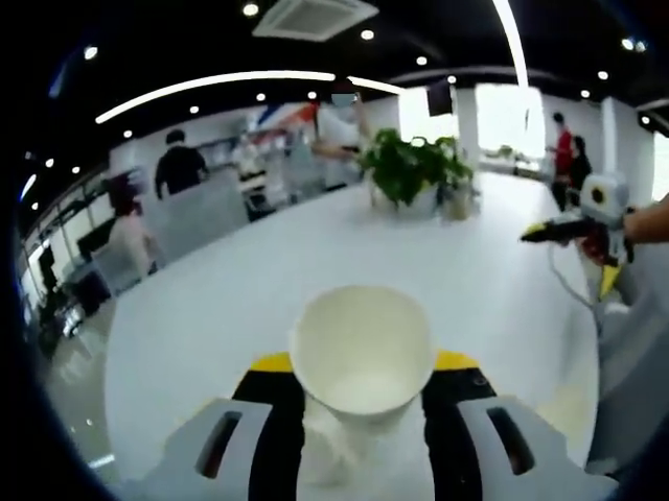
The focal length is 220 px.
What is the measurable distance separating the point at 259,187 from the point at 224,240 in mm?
1882

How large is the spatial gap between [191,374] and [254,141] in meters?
5.01

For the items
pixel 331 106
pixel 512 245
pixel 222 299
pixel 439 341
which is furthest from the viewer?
pixel 331 106

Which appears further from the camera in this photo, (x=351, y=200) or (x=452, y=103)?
(x=452, y=103)

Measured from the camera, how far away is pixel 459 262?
0.47 metres

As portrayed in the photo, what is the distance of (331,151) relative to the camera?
1278 mm

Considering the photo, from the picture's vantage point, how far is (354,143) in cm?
131.8

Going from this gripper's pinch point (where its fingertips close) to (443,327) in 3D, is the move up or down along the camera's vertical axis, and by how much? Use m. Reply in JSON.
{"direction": "down", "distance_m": 0.060}

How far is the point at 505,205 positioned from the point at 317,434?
1.01 meters

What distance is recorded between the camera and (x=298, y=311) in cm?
39.2

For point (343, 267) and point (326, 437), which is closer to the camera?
point (326, 437)

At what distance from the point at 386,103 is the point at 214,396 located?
6.57 meters

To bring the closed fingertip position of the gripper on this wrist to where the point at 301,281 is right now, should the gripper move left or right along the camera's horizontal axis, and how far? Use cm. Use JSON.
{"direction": "left", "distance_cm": 11.7}

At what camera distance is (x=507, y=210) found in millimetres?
739

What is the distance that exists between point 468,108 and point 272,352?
5.62 meters

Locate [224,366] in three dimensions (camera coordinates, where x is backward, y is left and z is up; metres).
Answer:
(-0.280, 0.212, -0.177)

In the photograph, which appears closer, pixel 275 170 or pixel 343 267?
pixel 343 267

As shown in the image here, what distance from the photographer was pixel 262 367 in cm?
9.1

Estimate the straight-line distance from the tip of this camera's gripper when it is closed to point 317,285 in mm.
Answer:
345

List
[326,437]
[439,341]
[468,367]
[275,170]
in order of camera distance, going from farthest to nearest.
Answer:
[275,170], [439,341], [326,437], [468,367]

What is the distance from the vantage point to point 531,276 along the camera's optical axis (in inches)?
14.80

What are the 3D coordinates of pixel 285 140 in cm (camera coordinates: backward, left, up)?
(-445.8, 161.7, 269.1)

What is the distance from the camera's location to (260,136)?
408.9 centimetres

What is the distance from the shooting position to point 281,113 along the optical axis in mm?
4265

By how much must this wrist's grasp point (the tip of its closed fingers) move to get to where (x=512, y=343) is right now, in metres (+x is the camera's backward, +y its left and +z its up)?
(-0.129, -0.238, -0.080)

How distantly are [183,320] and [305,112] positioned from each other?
18.933 ft

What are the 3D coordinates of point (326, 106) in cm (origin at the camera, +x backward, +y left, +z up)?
(-121.9, 19.3, 98.9)
